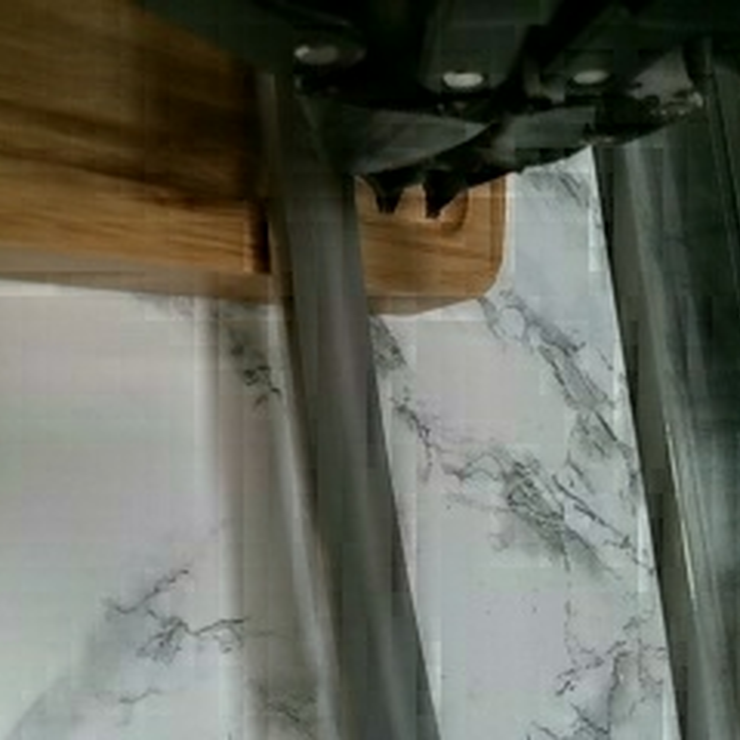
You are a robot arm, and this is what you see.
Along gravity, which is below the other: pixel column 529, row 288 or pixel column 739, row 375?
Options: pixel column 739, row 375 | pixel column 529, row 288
pixel column 529, row 288
